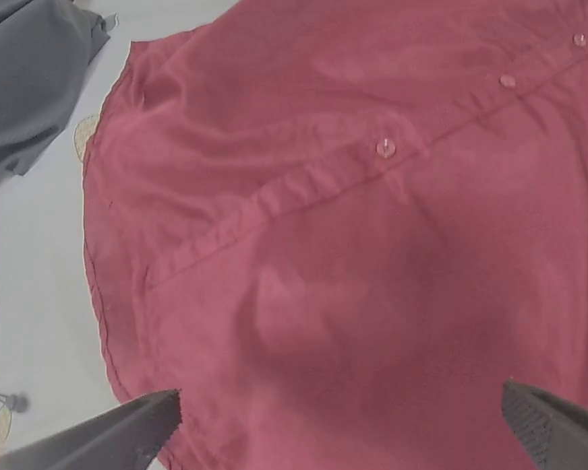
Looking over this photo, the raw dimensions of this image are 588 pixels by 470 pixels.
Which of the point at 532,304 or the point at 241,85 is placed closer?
the point at 532,304

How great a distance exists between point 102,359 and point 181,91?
173 millimetres

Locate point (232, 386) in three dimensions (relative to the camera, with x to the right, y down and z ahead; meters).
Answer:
(-0.030, 0.072, 0.159)

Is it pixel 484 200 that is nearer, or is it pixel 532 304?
pixel 532 304

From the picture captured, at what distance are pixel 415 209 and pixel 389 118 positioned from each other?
0.218 feet

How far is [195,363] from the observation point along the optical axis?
0.16m

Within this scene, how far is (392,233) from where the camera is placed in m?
0.17

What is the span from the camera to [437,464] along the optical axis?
0.13 metres

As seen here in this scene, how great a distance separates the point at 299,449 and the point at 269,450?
14 mm

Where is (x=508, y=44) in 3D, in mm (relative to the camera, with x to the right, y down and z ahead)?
(158, -143, 209)

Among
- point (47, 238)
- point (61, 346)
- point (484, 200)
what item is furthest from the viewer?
point (47, 238)

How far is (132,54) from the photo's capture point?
29.1 cm

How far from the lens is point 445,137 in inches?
7.60

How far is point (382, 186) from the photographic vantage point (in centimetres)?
18.8

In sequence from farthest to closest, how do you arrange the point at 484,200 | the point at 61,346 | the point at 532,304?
the point at 61,346
the point at 484,200
the point at 532,304

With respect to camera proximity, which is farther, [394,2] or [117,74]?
[117,74]

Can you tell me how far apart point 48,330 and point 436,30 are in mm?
343

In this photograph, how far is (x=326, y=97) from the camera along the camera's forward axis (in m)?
0.22

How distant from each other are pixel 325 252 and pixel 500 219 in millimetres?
95

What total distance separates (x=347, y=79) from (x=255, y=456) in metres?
0.23

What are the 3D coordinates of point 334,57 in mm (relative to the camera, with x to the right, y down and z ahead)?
(27, -127, 231)

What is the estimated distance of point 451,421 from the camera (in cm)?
13.5

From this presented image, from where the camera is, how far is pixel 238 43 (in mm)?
231
